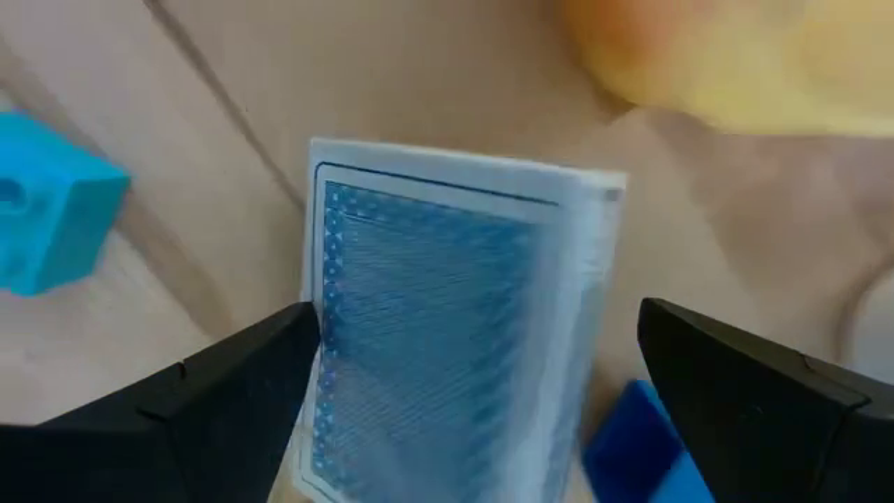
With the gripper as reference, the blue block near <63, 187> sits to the left.
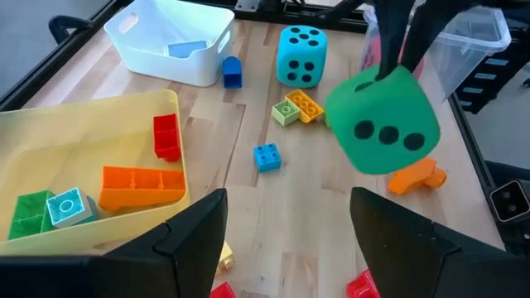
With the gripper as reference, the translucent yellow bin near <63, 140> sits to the left.
